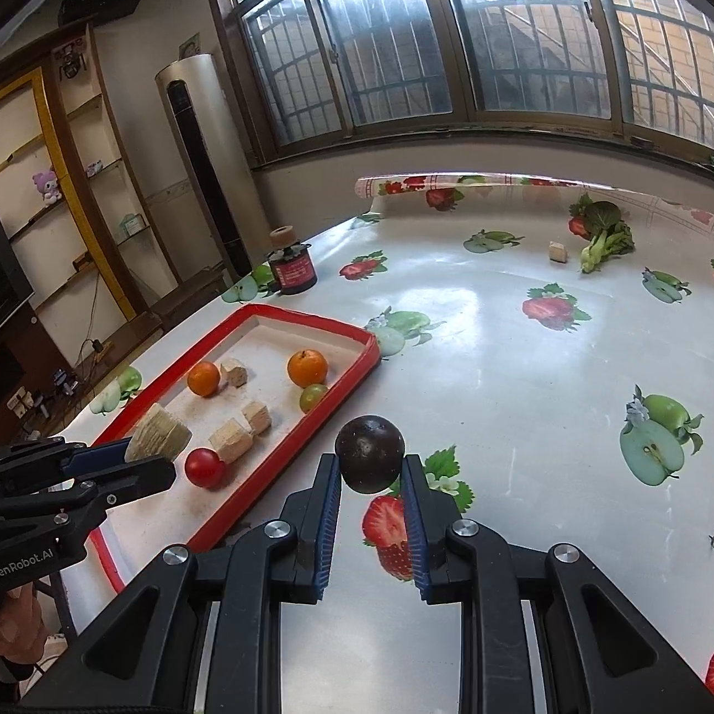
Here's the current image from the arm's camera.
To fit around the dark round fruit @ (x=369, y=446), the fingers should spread 0.024 m.
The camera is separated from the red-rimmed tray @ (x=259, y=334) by 0.394 m.
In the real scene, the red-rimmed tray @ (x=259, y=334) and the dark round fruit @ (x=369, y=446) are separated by 0.319 m, point to point.
